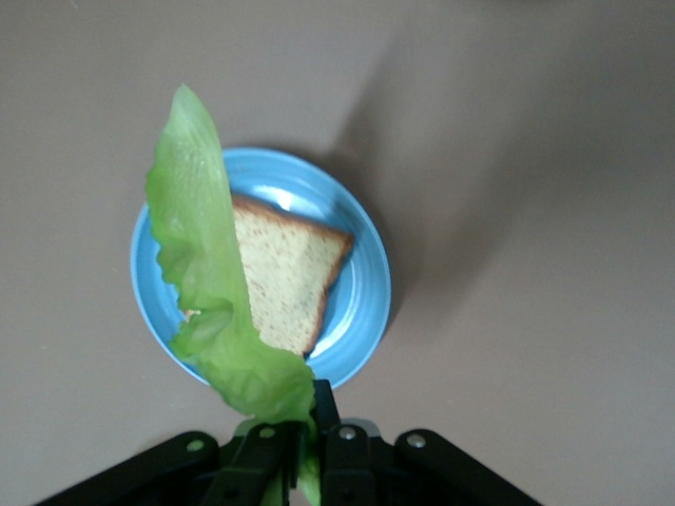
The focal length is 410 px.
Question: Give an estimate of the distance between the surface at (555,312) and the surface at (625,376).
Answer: 7.6 cm

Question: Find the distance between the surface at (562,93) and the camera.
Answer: 26.3 cm

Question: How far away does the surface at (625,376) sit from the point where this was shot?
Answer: 30.7 cm

